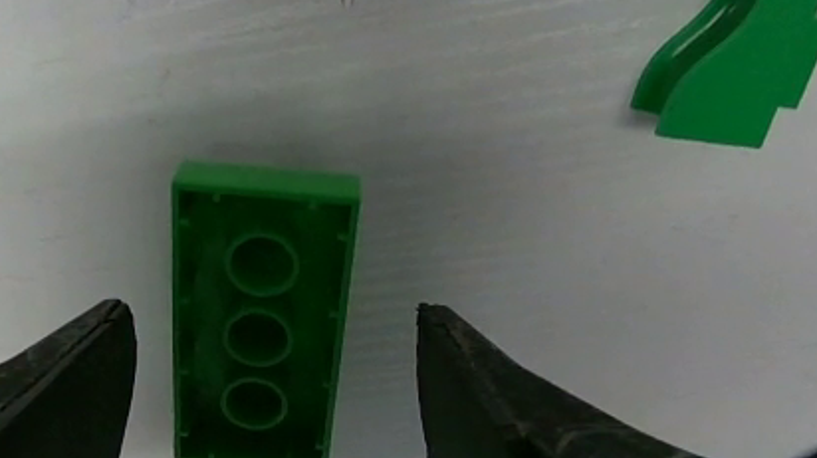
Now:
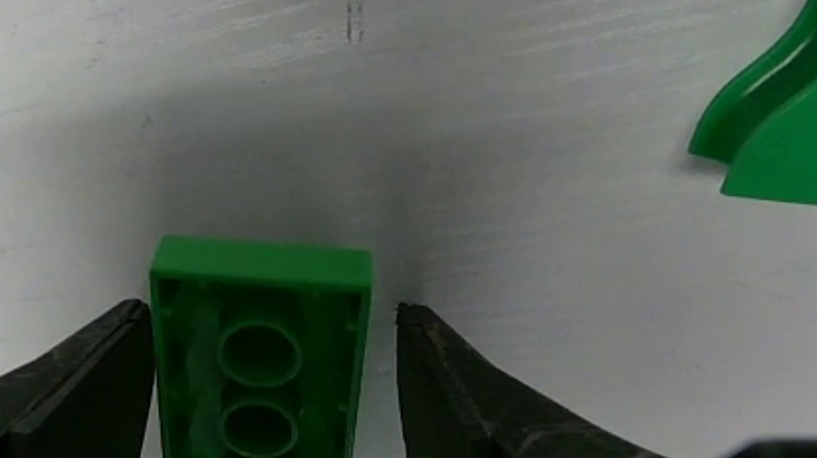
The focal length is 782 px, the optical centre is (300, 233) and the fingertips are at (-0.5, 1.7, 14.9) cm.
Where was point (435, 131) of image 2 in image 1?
[415, 87]
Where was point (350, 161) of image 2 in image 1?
[342, 112]
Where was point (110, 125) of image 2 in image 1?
[133, 77]
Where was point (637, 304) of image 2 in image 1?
[588, 244]
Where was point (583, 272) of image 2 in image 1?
[543, 214]
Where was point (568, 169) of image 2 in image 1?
[528, 119]
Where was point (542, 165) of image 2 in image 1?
[506, 116]
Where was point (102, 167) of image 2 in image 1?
[125, 116]
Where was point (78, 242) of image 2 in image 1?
[99, 188]
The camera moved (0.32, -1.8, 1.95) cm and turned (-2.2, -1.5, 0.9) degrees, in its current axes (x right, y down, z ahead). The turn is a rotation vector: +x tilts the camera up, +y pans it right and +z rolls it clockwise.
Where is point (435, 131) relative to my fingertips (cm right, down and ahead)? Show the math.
Same point in image 1: (415, 87)
Lens distortion: small
Corrected for the turn = (415, 87) rotated by (2.2, 1.5, -0.9) degrees = (434, 53)
Disparity in y = 53 − 131 = -78 px
Pixels from centre = 53 − 233 = -180 px
Depth = (focal length × move down − pixels from centre × move ahead) / disparity = (782 × (-1.8) − (-180) × 1.95) / (-78) = (-1407.6 − (-351)) / (-78) = -1056.6 / (-78) = 13.5 cm
Right of the camera = (x − centre x) × depth / focal length = (435 − 300) × 13.5 / 782 = 2.3 cm
Down from the camera = (y − centre y) × depth / focal length = (131 − 233) × 13.5 / 782 = -1.8 cm
From the fingertips = (right, down, depth) − fingertips = (2.3, -1.8, 13.5) − (-0.5, 1.7, 14.9) = (2.8, -3.5, -1.4) cm
Between the fingers? no
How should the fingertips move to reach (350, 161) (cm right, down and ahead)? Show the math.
Same point in image 1: (342, 112)
Lens distortion: small
Corrected for the turn = (342, 112) rotated by (2.2, 1.5, -0.9) degrees = (361, 80)
Disparity in y = 80 − 161 = -81 px
Pixels from centre = 80 − 233 = -153 px
Depth = (focal length × move down − pixels from centre × move ahead) / disparity = (782 × (-1.8) − (-153) × 1.95) / (-81) = (-1407.6 − (-298.35)) / (-81) = -1109.25 / (-81) = 13.7 cm
Right of the camera = (x − centre x) × depth / focal length = (350 − 300) × 13.7 / 782 = 0.9 cm
Down from the camera = (y − centre y) × depth / focal length = (161 − 233) × 13.7 / 782 = -1.3 cm
From the fingertips = (right, down, depth) − fingertips = (0.9, -1.3, 13.7) − (-0.5, 1.7, 14.9) = (1.4, -3.0, -1.2) cm
Between the fingers? no
